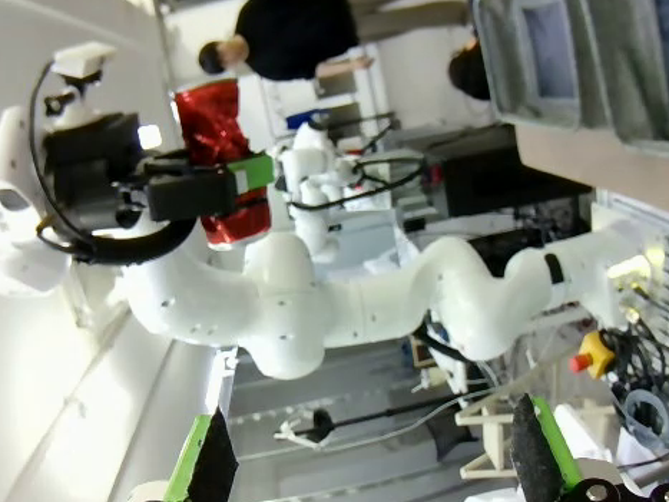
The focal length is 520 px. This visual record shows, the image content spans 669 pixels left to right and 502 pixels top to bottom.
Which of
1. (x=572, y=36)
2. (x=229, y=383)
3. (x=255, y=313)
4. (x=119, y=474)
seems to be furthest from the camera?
(x=229, y=383)

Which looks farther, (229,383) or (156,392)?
(229,383)

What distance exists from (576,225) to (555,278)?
6.217ft

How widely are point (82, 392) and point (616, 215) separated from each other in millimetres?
2619

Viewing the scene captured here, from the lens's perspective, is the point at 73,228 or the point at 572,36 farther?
the point at 572,36

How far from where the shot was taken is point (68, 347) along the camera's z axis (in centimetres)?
252.7

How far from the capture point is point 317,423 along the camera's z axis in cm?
210.2

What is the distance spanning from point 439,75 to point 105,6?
304.7 centimetres

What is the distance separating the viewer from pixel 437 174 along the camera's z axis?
6.739 ft

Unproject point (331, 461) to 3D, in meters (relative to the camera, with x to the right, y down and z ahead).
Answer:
(-0.027, 1.773, 4.206)

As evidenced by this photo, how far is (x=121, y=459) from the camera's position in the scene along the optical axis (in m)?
2.70

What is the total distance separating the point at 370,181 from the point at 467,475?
1.54 m

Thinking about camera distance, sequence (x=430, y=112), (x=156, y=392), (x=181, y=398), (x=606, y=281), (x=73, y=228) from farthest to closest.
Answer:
1. (x=430, y=112)
2. (x=181, y=398)
3. (x=156, y=392)
4. (x=606, y=281)
5. (x=73, y=228)

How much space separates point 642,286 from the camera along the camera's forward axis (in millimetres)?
824

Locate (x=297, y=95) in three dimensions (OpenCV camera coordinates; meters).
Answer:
(-0.412, -1.721, 5.638)

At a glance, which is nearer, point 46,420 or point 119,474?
point 46,420

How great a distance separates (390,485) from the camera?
3.89 m

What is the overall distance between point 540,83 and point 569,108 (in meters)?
0.10

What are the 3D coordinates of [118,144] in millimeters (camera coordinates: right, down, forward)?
(-158, -79, 358)

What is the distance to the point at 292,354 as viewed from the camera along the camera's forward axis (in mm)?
751

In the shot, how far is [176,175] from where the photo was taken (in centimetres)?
35.6

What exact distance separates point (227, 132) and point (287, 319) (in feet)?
1.34

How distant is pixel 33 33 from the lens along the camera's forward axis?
2776 mm
